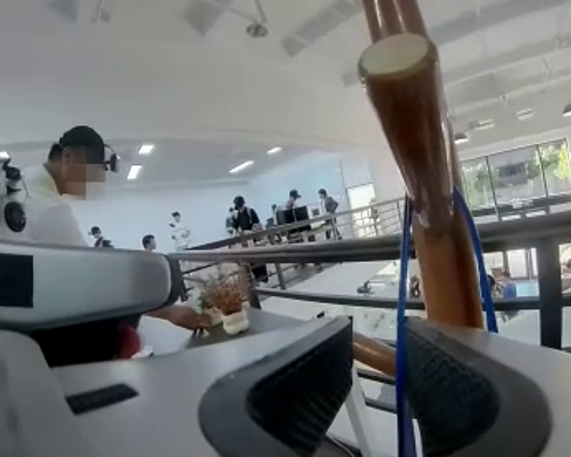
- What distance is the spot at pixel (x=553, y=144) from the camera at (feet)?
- 10.3 feet.
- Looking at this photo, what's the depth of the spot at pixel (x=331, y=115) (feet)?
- 14.4 feet.
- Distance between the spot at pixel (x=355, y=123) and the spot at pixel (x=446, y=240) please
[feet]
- 17.1 feet.
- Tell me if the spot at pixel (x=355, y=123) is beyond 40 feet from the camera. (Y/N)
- N.
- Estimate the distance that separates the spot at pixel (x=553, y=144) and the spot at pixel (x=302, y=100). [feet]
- 18.2 feet.
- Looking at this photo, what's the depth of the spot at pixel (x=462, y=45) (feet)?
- 9.4 feet.
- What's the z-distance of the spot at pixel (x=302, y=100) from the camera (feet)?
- 13.4 feet.
